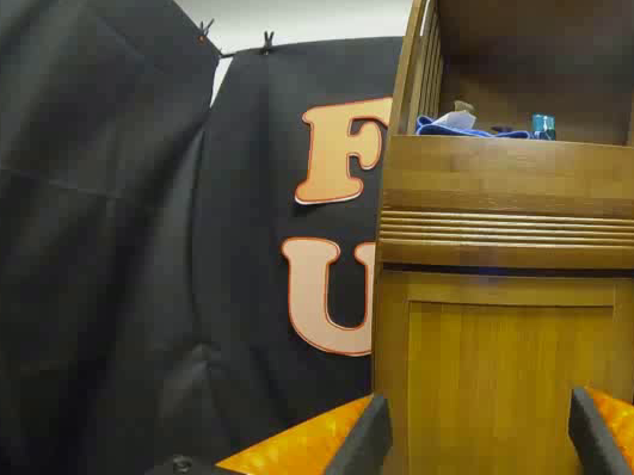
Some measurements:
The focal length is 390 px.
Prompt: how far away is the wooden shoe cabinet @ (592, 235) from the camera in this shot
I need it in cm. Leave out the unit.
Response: 29.7

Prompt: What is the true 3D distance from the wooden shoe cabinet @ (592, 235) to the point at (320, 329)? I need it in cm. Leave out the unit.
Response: 69.9

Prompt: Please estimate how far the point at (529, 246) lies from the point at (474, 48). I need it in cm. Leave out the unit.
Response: 61.0

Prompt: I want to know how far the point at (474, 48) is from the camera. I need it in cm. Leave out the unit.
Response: 68.2

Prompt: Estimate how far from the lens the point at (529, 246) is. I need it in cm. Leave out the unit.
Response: 32.1

